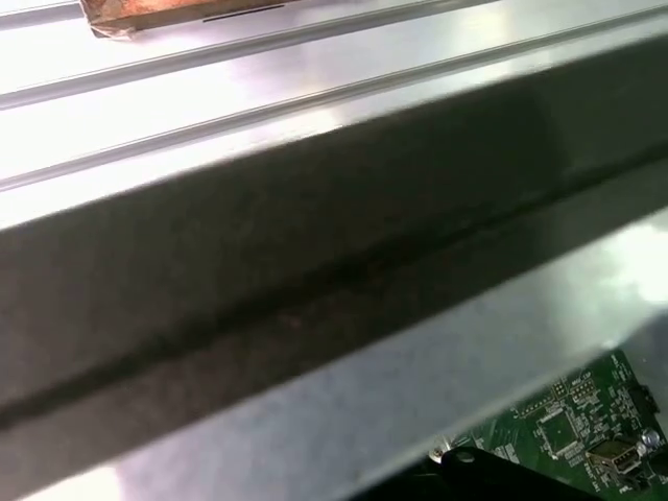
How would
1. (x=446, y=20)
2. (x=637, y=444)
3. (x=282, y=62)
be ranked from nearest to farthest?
(x=637, y=444), (x=282, y=62), (x=446, y=20)

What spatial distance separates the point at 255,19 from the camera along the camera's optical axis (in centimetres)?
21.9

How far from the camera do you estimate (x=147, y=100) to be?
19.5 cm

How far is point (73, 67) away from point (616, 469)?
302 millimetres

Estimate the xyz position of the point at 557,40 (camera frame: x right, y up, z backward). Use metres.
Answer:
(0.136, 0.131, -0.248)

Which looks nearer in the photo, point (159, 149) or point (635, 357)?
point (159, 149)

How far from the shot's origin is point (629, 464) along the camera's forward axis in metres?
0.173

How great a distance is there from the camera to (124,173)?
18.5 centimetres

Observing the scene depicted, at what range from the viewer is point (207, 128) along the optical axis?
0.647 ft

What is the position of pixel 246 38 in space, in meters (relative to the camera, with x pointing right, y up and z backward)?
(-0.045, 0.114, -0.215)

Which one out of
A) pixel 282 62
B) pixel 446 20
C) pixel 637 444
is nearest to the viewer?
pixel 637 444

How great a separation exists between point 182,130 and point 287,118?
0.168ft

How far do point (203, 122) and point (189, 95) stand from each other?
1.6cm

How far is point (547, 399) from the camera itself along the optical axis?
18.6 centimetres

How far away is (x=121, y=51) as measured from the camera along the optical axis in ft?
0.655

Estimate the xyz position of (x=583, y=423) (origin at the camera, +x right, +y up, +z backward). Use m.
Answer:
(0.115, -0.077, -0.188)

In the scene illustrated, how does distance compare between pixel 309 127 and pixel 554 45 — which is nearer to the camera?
pixel 309 127

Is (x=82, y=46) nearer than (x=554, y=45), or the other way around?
(x=82, y=46)

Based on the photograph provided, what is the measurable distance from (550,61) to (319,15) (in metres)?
0.139

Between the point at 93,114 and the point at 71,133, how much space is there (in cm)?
1.3

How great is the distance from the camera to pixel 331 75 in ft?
0.714

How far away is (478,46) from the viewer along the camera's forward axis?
0.240m
